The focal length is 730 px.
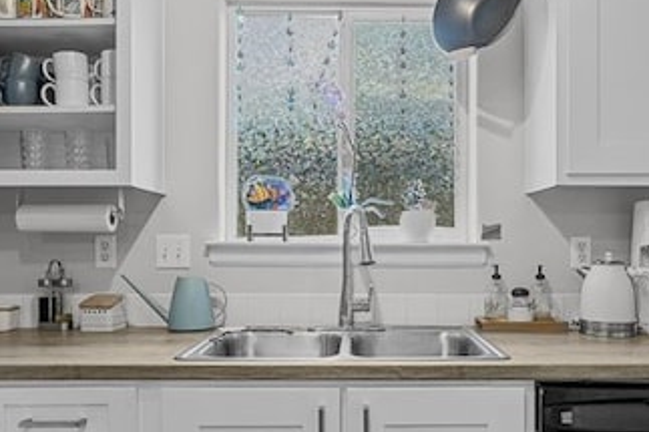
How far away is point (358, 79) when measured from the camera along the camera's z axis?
257 cm

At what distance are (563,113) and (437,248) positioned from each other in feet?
2.02

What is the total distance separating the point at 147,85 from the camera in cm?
233

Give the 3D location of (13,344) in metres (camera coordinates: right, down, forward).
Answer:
(-0.87, 0.36, 2.09)

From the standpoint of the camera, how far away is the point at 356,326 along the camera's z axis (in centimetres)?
235

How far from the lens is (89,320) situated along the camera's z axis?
2.34 meters

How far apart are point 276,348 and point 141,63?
38.4 inches

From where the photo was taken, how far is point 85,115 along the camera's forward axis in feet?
7.64

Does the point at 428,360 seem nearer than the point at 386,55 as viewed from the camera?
Yes

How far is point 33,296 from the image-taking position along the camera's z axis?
2487mm

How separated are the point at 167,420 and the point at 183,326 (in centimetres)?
59

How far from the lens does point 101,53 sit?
231 centimetres

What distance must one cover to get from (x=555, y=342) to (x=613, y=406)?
39 cm

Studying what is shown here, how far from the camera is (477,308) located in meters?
2.42

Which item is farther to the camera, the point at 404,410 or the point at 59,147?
the point at 59,147

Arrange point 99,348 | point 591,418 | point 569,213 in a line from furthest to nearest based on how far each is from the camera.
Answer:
1. point 569,213
2. point 99,348
3. point 591,418

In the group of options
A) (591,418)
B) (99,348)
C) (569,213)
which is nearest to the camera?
(591,418)

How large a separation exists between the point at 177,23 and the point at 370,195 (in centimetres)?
87

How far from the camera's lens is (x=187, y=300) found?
2.32m

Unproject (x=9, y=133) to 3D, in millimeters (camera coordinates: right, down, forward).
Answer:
(-1034, -269, 2474)

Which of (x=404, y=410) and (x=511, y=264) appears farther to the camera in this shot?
(x=511, y=264)

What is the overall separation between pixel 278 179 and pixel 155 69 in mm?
531

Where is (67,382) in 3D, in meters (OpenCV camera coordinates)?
(-0.61, 0.40, 1.77)
